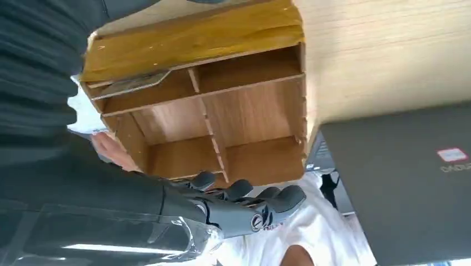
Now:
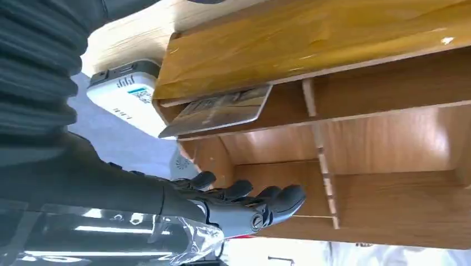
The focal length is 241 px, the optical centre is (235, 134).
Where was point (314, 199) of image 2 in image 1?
[209, 161]
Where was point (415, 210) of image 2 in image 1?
[273, 161]
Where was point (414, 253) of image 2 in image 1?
[305, 228]
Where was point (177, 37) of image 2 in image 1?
[99, 39]
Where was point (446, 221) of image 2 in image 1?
[289, 164]
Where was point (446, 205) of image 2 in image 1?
[289, 155]
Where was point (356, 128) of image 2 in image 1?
[233, 108]
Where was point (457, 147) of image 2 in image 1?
[291, 117]
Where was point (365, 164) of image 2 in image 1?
[243, 136]
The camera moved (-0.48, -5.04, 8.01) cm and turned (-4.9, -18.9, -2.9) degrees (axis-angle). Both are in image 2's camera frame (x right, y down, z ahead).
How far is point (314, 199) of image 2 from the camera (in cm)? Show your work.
In image 1: (209, 161)
Lens distortion: small
Without the rotation = (209, 161) rotated by (4.9, 18.9, 2.9) degrees = (289, 141)
Parallax in y = 141 - 199 = -58 px
Pixels from centre = 141 - 134 = 7 px
Depth = (focal length · move down - pixels from centre · move ahead) / parallax = (241 · (-5.04) - 7 · 8.01) / (-58) = (-1214.64 - 56.07) / (-58) = -1270.71 / (-58) = 21.9 cm
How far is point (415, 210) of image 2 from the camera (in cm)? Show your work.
In image 1: (273, 161)
Lens distortion: small
Without the rotation = (273, 161) rotated by (4.9, 18.9, 2.9) degrees = (361, 146)
Parallax in y = 146 - 210 = -64 px
Pixels from centre = 146 - 134 = 12 px
Depth = (focal length · move down - pixels from centre · move ahead) / parallax = (241 · (-5.04) - 12 · 8.01) / (-64) = (-1214.64 - 96.12) / (-64) = -1310.76 / (-64) = 20.5 cm
